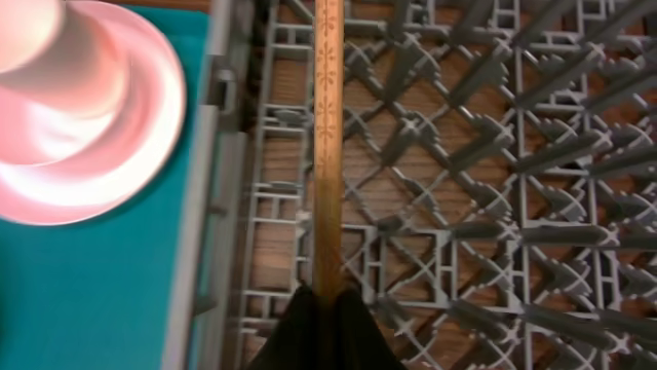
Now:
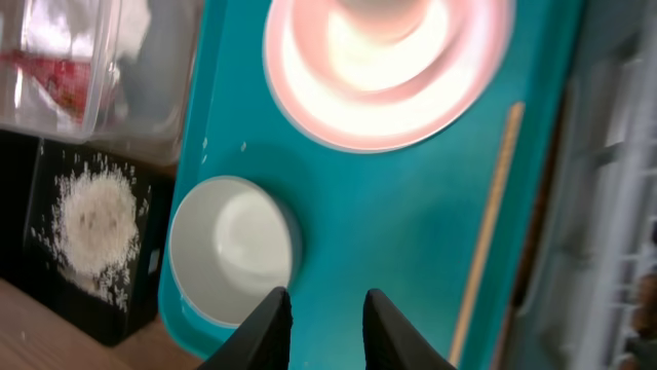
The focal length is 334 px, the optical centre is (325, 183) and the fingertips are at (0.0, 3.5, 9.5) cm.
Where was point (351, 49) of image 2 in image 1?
[50, 122]
